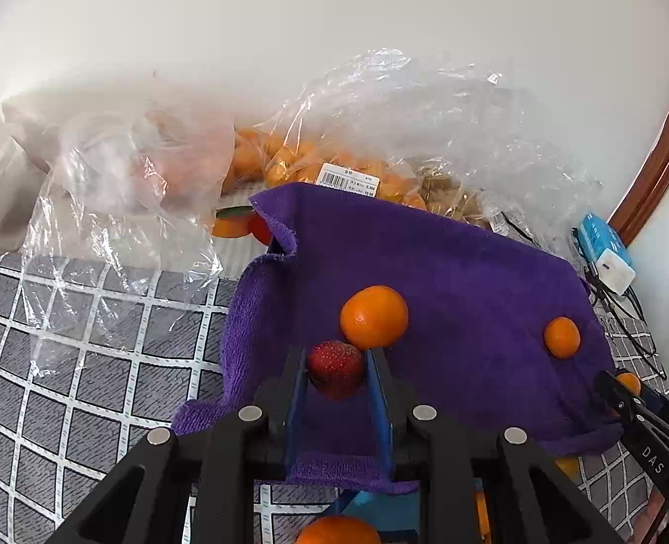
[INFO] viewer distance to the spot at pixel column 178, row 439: 6.5 cm.
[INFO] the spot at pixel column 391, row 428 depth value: 7.1 cm.
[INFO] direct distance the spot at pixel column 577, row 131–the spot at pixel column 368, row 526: 55.4 cm.
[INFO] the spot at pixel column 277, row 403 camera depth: 8.1 cm.
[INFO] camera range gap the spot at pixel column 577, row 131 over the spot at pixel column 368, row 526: 22.1 cm.
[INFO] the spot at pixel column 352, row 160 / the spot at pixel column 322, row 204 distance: 8.1 cm.
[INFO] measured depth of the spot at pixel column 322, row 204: 23.9 cm.
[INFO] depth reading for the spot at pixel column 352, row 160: 28.9 cm.
